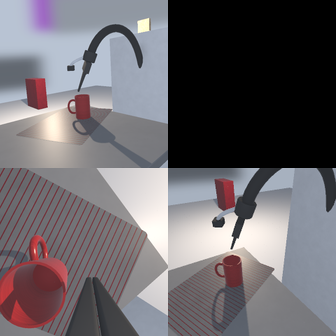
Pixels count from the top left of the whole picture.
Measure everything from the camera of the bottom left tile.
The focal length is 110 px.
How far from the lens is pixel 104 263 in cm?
23.5

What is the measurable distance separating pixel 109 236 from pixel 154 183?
1.205 m

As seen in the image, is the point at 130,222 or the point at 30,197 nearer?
the point at 30,197

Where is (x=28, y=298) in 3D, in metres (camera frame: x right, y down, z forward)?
(-0.085, 0.071, 0.160)

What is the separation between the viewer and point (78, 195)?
0.752 feet

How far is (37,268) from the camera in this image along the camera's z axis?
212 mm

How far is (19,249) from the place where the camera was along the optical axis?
0.212 m

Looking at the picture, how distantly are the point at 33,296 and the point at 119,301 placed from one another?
0.179 meters

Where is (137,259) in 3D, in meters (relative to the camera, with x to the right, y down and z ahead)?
(0.122, 0.016, 0.245)

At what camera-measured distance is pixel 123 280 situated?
240 millimetres

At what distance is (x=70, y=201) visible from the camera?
226mm

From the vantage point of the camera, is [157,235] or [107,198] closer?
[107,198]

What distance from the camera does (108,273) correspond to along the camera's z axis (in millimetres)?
236

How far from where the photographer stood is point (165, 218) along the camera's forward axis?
1.062 meters

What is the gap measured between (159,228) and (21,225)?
121.9cm

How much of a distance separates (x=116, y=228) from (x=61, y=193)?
140 millimetres

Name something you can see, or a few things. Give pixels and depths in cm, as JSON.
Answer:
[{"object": "mug", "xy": [33, 289], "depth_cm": 19.3}]
